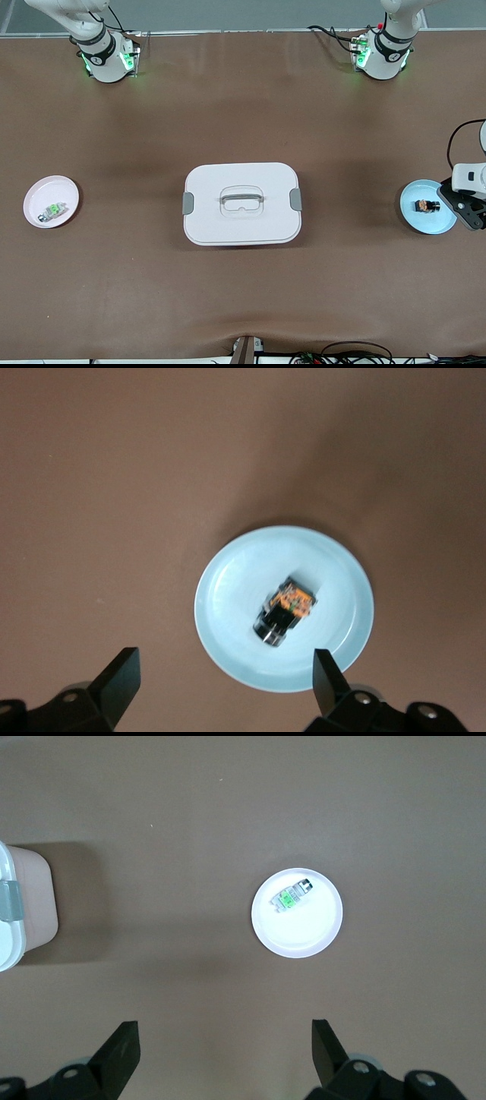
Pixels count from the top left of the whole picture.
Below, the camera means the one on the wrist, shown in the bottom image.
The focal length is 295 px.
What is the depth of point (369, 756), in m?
0.56
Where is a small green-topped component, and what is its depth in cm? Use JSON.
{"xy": [289, 898], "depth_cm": 57.9}
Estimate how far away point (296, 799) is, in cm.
58.1
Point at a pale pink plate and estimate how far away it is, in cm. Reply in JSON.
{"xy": [300, 936], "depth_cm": 61.6}
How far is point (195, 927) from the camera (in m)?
0.62
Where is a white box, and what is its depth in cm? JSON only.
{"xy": [22, 902], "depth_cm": 48.5}
